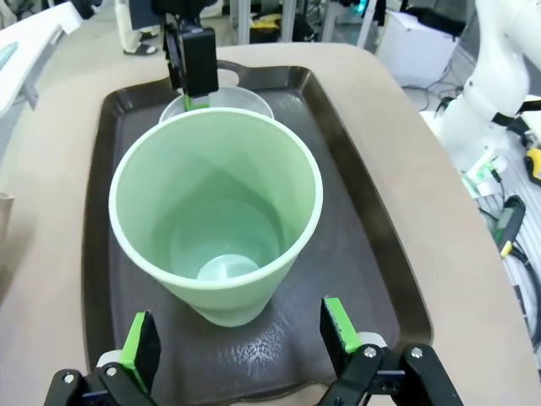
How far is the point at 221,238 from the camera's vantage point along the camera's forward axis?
22.7 cm

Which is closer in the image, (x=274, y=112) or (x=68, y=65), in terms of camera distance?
(x=274, y=112)

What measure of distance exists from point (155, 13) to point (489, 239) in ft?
1.43

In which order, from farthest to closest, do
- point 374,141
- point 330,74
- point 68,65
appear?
point 68,65 > point 330,74 > point 374,141

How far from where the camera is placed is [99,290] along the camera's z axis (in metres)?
0.24

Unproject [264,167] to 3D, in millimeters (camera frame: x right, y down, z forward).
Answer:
(0, -22, 160)

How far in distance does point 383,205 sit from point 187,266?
0.19 meters

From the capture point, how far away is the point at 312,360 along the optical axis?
23.3 centimetres

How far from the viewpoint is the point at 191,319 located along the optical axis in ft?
0.80

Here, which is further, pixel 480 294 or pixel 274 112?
pixel 274 112

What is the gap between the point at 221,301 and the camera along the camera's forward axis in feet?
0.39

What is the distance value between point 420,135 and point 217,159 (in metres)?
0.34

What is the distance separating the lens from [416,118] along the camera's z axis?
40.2 cm

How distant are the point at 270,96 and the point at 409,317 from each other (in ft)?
1.04

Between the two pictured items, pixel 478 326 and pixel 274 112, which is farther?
pixel 274 112

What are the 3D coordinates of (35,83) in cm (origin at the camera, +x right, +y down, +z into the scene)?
(-173.7, -96.4, 173.3)

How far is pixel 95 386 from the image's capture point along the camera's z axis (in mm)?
80

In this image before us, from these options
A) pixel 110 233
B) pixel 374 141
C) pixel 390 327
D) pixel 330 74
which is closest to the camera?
pixel 390 327

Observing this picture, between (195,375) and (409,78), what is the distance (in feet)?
7.29

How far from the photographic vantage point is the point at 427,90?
6.286 feet

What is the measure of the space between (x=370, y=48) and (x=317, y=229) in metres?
2.35

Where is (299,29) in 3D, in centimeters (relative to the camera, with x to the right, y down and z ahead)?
(23.4, -118.9, 177.5)

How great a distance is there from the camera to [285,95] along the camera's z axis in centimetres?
40.2
